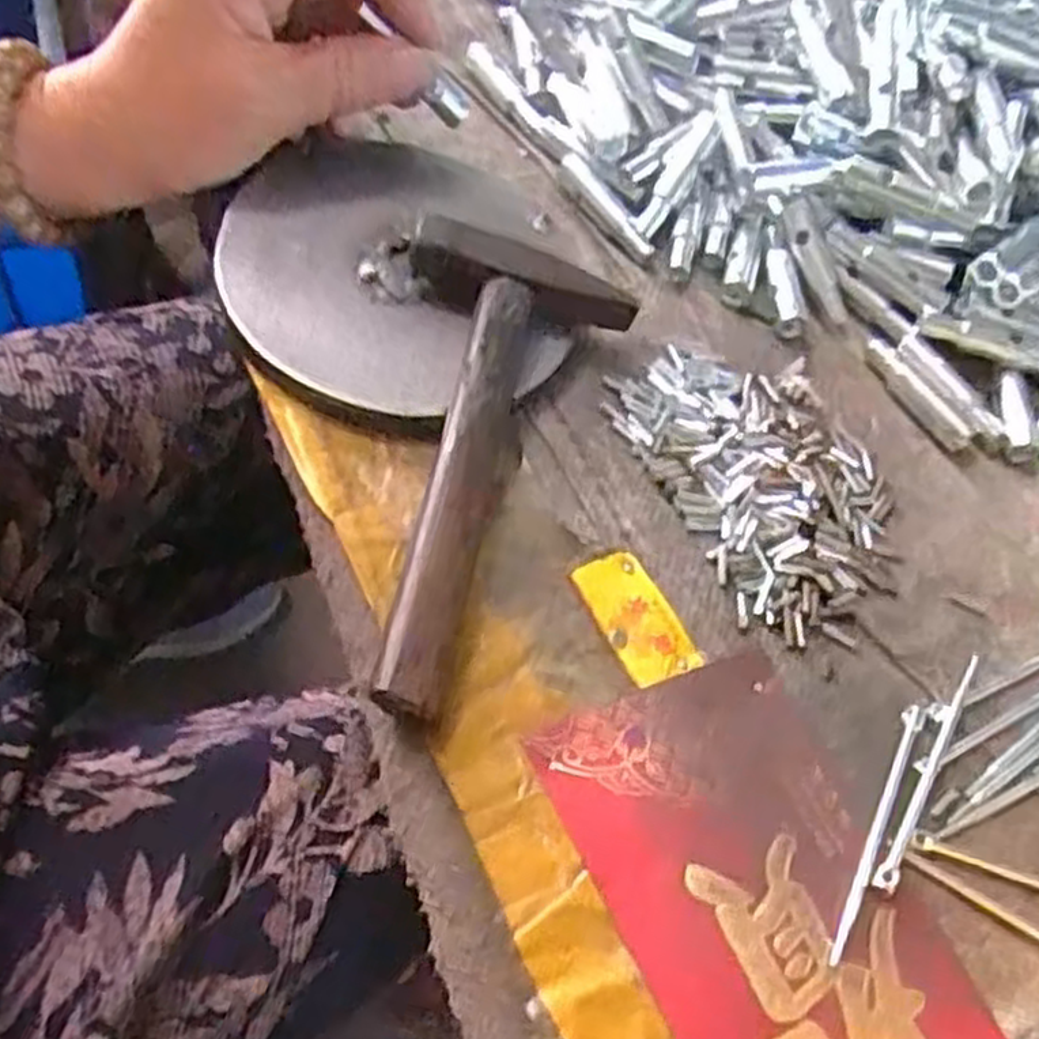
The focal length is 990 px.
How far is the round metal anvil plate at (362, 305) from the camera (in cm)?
35.1
